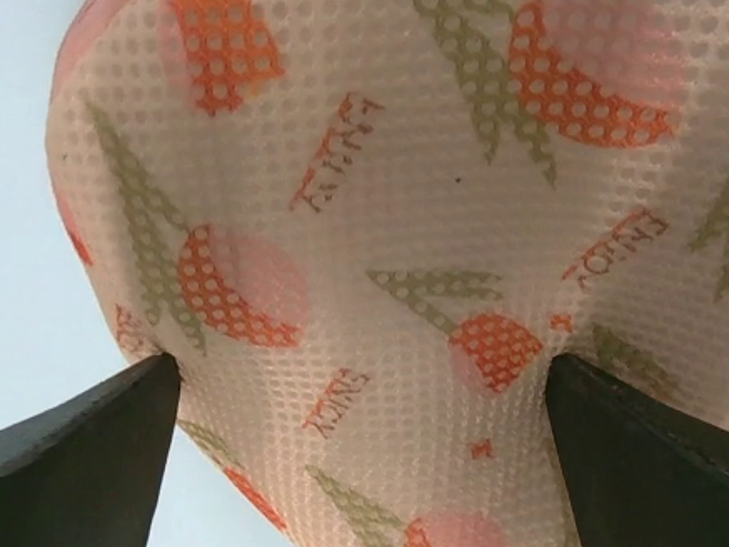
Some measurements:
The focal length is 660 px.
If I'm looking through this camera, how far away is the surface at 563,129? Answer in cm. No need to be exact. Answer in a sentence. The surface at 563,129 is at a depth of 11 cm.
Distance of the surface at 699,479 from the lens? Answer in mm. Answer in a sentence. In camera coordinates, the surface at 699,479 has a depth of 80 mm.
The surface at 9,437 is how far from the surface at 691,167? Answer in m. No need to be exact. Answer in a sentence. The distance of the surface at 691,167 from the surface at 9,437 is about 0.12 m.
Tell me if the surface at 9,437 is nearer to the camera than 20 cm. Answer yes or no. Yes.
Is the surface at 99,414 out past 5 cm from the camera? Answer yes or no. Yes.
